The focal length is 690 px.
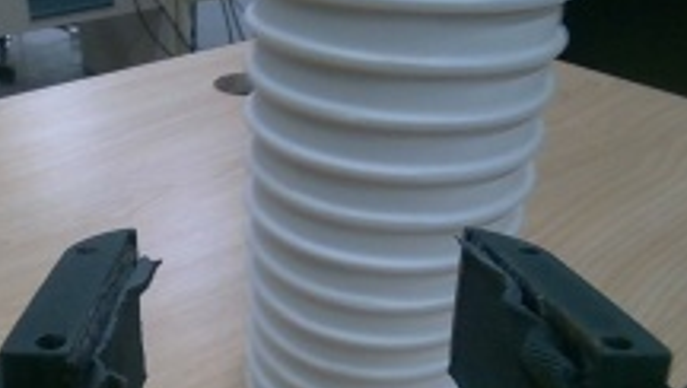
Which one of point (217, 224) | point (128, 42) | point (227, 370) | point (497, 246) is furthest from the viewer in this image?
point (128, 42)

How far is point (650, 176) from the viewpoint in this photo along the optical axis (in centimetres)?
44.6

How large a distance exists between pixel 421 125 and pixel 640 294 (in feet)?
0.686

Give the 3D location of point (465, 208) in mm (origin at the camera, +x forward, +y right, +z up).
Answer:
(193, 32, -4)

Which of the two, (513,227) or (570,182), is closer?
(513,227)

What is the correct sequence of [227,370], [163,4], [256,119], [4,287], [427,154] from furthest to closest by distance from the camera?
[163,4]
[4,287]
[227,370]
[256,119]
[427,154]

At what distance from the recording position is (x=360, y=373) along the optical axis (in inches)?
8.31

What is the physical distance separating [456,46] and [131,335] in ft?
0.369

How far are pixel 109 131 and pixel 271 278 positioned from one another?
27.1 centimetres

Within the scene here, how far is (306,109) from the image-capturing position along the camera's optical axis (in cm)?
17.9

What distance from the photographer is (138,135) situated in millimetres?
441

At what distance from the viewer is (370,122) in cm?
17.4

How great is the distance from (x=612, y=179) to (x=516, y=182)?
25.8cm

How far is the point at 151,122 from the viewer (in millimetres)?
459

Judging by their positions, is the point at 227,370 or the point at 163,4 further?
the point at 163,4

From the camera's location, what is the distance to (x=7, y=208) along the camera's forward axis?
35.1 cm

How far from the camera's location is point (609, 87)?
1.887 feet

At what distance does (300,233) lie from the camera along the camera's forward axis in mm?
198

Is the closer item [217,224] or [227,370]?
[227,370]

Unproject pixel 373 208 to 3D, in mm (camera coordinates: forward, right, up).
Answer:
(187, 7, -4)

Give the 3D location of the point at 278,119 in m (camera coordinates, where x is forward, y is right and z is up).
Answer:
(0.190, -0.018, 0.020)

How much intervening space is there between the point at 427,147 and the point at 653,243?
0.801ft
